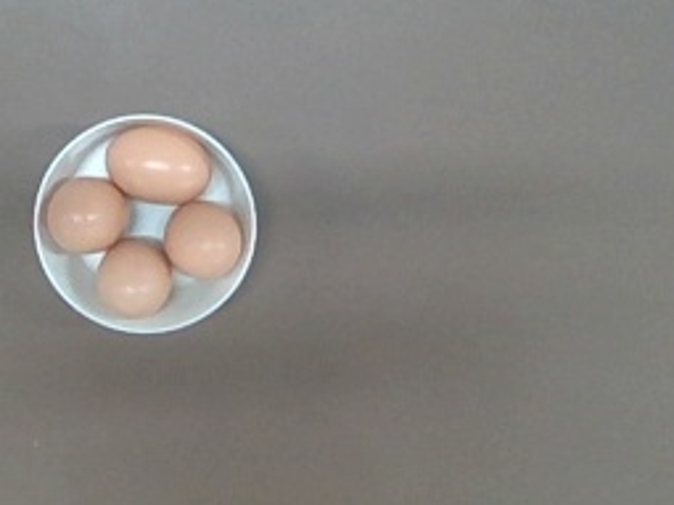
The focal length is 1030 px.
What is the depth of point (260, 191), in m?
0.590
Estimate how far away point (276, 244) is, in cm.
59.7
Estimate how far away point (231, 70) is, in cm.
57.5
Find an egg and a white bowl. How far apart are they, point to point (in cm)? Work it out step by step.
Egg: pixel (157, 162), depth ≈ 54.4 cm
White bowl: pixel (194, 300), depth ≈ 56.3 cm
Difference across the image ≈ 7.7 cm
Depth difference = 56.3 − 54.4 = 1.9 cm
Distance = √(difference across the image² + depth difference²) = √(7.7² + 1.9²) = 7.9 cm
